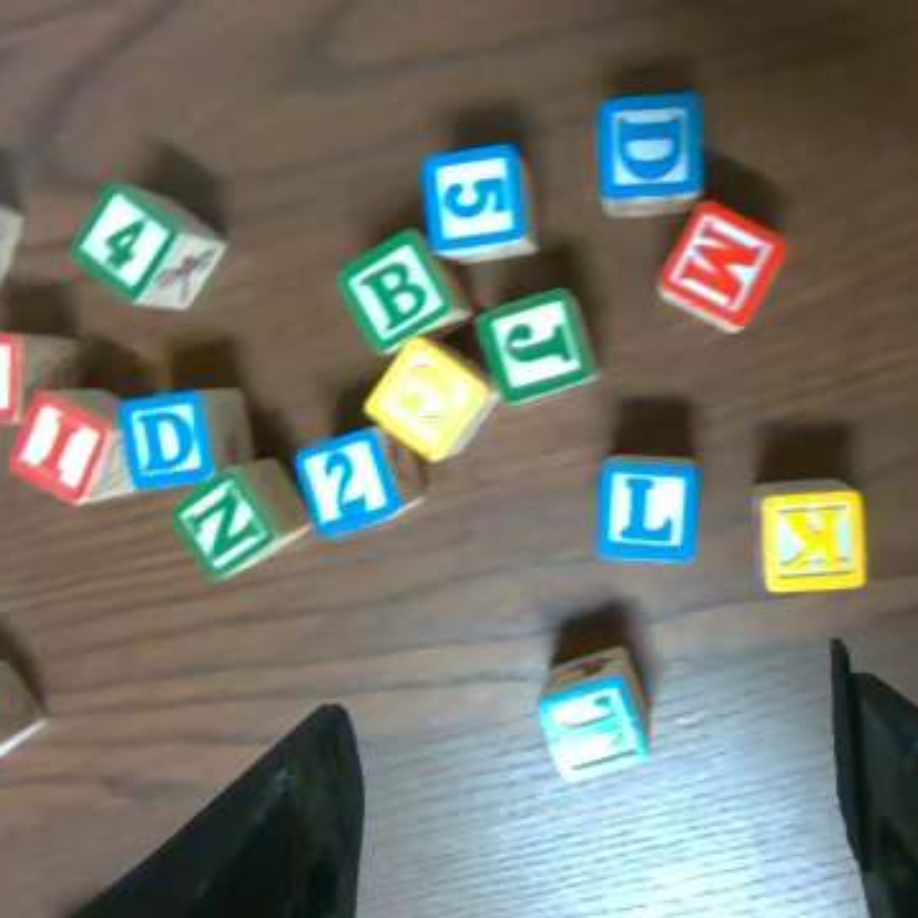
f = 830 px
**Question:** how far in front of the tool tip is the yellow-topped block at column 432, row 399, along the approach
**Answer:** 176 mm from the fingertips.

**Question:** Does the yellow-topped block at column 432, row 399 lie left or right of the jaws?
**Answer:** Hmm, left.

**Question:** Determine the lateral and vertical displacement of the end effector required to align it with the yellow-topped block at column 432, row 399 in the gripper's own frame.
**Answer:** Go 46 mm to the left and 22 mm down.

